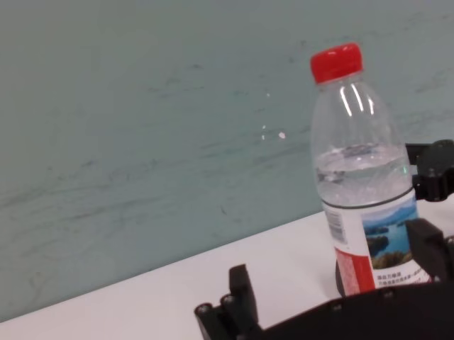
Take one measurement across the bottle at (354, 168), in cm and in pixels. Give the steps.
Physical size ≈ 6.2 cm
Endpoints: (315, 177), (408, 158)
Size in the image = √((408 - 315)² + (177 - 158)²) = 95 px
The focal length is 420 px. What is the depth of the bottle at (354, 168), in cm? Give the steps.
Distance from the camera = focal length × physical size / size in the image = 420 × 6.2 / 95 = 27.4 cm
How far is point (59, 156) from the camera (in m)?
0.523
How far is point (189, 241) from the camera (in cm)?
58.2
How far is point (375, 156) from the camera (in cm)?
27.6
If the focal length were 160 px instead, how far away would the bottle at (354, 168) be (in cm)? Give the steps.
Distance from the camera = focal length × physical size / size in the image = 160 × 6.2 / 95 = 10.4 cm
